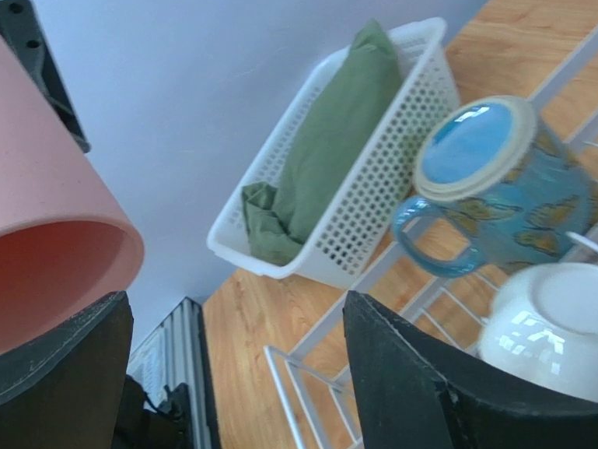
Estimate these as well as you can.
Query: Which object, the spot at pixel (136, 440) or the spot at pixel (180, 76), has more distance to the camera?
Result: spot at pixel (180, 76)
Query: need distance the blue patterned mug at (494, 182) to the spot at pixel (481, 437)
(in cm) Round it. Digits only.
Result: 27
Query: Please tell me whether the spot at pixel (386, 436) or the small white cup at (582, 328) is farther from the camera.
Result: small white cup at (582, 328)
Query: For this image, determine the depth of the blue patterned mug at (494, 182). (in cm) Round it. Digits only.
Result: 31
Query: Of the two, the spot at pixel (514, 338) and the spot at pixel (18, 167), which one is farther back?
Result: spot at pixel (514, 338)
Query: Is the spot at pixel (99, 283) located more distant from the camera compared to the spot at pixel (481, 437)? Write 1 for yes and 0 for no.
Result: 1
